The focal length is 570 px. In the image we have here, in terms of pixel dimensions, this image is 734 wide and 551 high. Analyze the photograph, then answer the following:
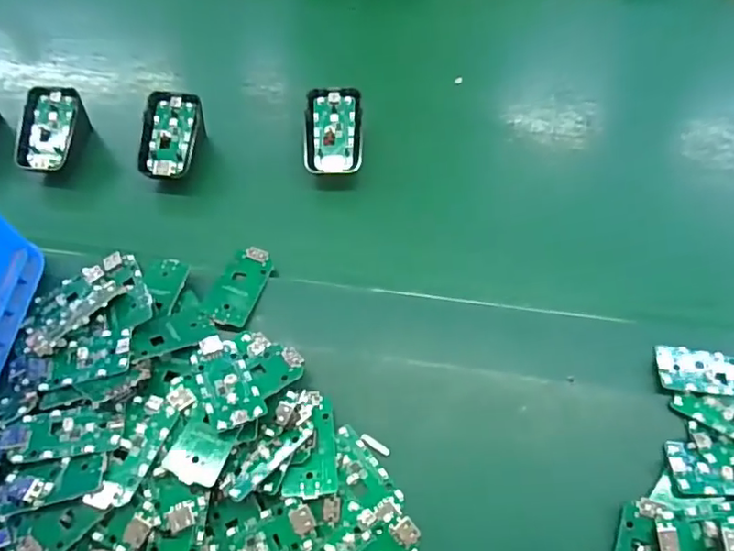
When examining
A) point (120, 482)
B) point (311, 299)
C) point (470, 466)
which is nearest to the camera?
point (120, 482)

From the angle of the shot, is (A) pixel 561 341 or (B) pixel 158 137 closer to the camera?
(A) pixel 561 341

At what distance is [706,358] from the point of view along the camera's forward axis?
0.364 m

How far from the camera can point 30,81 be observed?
53.6cm

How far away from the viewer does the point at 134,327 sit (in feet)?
1.161

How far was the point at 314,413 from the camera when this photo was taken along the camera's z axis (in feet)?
1.124

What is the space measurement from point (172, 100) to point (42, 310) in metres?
0.189

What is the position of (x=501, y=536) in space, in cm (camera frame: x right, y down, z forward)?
(7.9, 15.3, 32.9)

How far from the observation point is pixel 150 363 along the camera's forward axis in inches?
13.73

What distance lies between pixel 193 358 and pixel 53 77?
349 mm

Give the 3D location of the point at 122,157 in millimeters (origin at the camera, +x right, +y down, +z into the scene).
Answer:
(-209, -100, 487)

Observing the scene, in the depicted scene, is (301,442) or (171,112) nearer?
(301,442)

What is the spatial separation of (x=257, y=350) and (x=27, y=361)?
0.465 feet

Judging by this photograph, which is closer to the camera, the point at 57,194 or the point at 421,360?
the point at 421,360

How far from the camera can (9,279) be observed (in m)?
0.382

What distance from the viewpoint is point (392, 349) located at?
1.268 feet

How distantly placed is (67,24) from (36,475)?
2.522 feet

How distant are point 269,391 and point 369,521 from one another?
95 mm

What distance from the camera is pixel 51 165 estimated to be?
0.450 meters

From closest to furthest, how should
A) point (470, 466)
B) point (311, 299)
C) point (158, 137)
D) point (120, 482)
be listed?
1. point (120, 482)
2. point (470, 466)
3. point (311, 299)
4. point (158, 137)

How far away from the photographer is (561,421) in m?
0.353

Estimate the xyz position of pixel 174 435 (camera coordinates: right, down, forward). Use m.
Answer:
(-0.112, 0.093, 0.326)

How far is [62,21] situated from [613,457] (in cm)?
91.1
